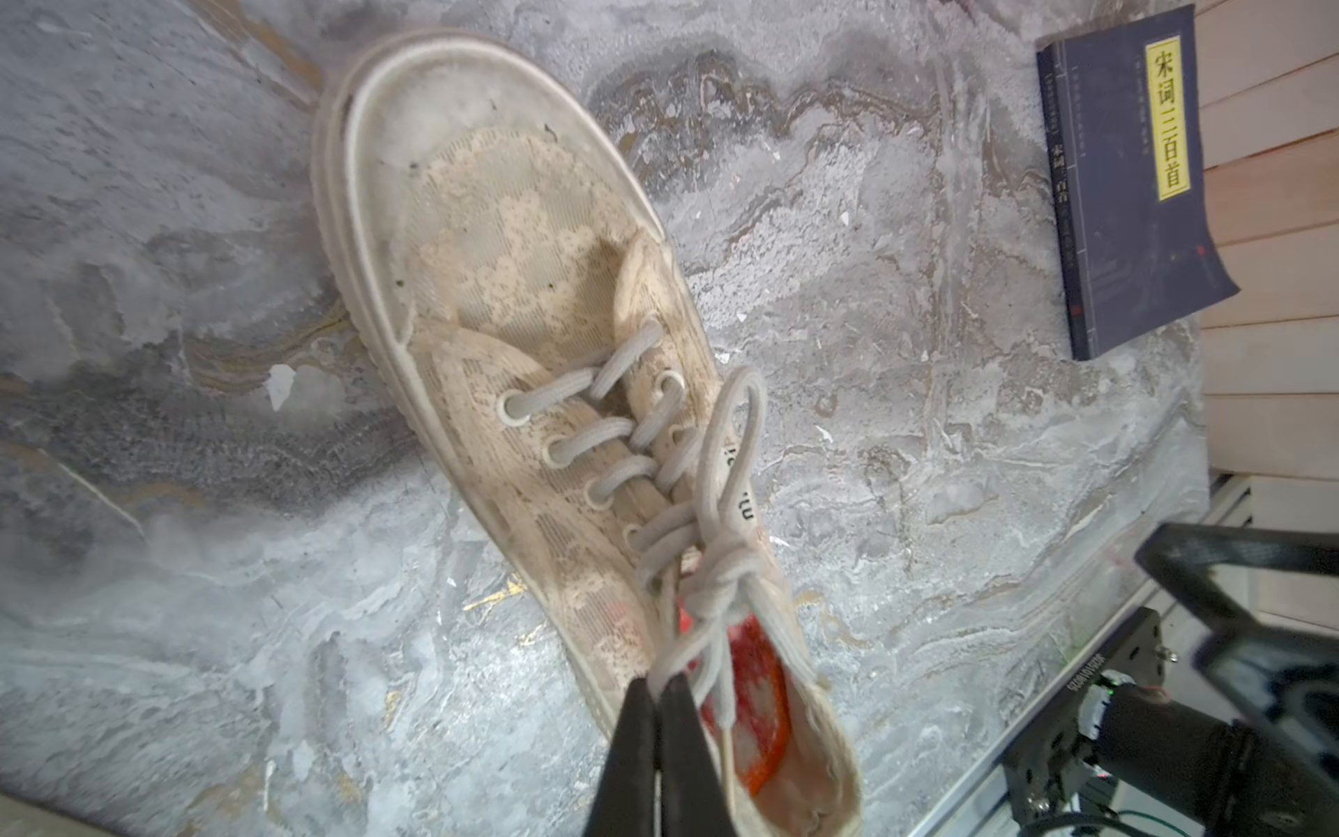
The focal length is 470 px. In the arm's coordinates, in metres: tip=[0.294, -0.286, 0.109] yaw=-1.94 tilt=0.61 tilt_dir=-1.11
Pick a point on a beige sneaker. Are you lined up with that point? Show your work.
Beige sneaker: pixel (513, 289)
Spot straight below the gripper: (601, 622)
Gap right in the image ~ -0.019 m
Gap up in the image ~ 0.086 m
Image right, in the arm's axes = (cos(yaw), sin(yaw)) = (cos(-1.94), sin(-1.94)) = (-0.361, -0.933)
Image up, in the arm's axes = (-sin(yaw), cos(yaw)) = (0.933, -0.361)
Move = gap right * image right + gap up * image up = -0.019 * (-0.361, -0.933) + 0.086 * (0.933, -0.361) = (0.087, -0.013) m
Goal = tip + move = (0.294, -0.286) + (0.087, -0.013) = (0.381, -0.299) m
Distance to move = sqrt(0.087**2 + (-0.013)**2) = 0.088 m
Lined up (within 0.02 m)? 0.088 >= 0.02, so no
